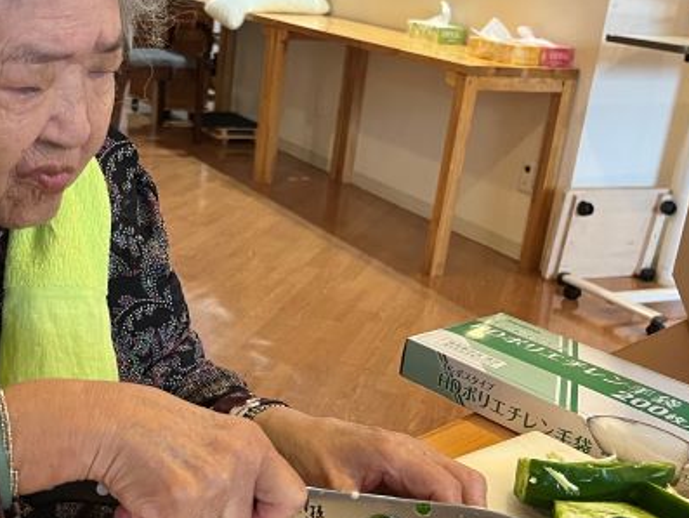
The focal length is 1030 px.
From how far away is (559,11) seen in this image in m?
4.05

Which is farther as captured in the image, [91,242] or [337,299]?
[337,299]

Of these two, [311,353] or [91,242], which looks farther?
[311,353]

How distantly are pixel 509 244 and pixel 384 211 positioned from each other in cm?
73

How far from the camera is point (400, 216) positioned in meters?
4.80

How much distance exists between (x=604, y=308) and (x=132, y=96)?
3.68 meters

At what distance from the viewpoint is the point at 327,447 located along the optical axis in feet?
2.97

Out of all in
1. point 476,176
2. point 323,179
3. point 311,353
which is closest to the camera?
point 311,353

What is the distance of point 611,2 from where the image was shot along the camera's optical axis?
384 centimetres

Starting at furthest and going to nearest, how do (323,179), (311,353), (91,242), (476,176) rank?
(323,179), (476,176), (311,353), (91,242)

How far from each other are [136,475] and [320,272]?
124 inches

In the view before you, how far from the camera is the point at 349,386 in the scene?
2832mm

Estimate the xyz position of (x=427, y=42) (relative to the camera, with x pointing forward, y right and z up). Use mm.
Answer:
(4375, 336, 892)

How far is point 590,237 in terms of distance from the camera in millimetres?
4057

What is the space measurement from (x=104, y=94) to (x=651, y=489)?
1.86 feet

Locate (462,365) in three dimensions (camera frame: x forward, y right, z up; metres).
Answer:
(1.11, 0.12, -0.11)

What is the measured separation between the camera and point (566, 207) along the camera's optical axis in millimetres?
3986

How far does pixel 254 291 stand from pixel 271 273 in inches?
8.8

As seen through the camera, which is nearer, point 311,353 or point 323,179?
point 311,353

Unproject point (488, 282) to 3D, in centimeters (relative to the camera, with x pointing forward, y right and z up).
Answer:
(391, 53, -9)

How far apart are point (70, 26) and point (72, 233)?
237 mm

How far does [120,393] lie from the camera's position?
688 millimetres

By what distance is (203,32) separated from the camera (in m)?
6.12
